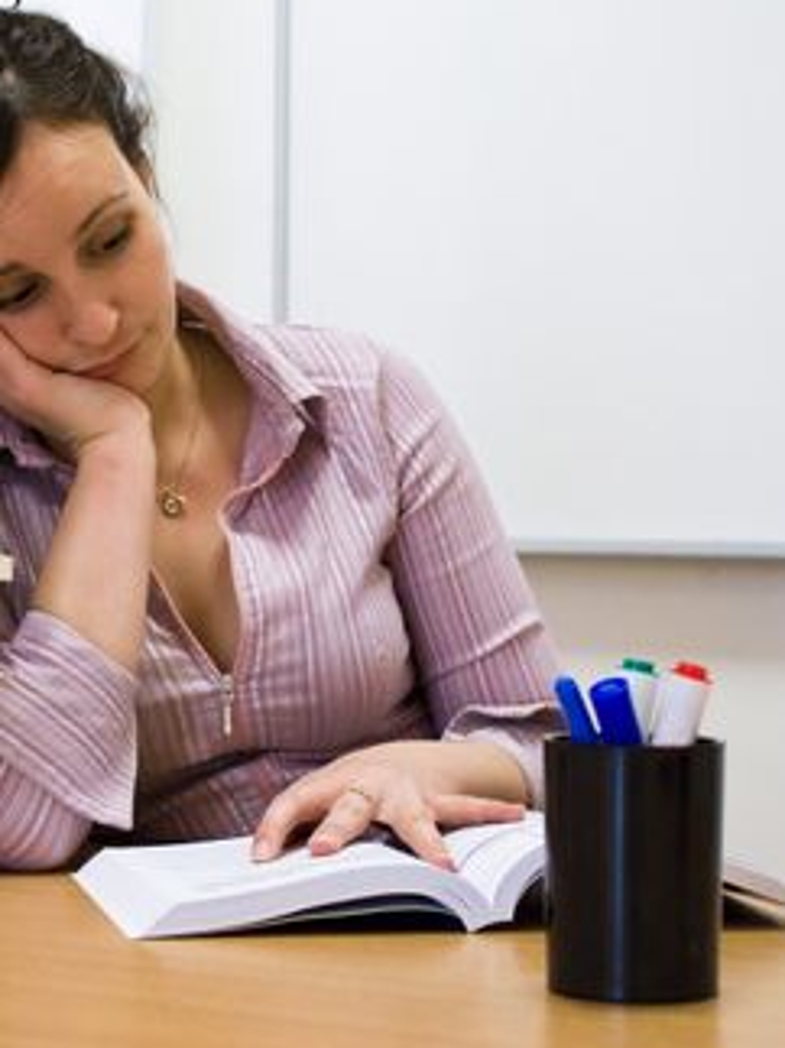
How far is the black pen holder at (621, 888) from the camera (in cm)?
78.4
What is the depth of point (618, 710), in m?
0.784
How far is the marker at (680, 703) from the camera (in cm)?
77.9
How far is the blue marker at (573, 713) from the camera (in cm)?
79.6
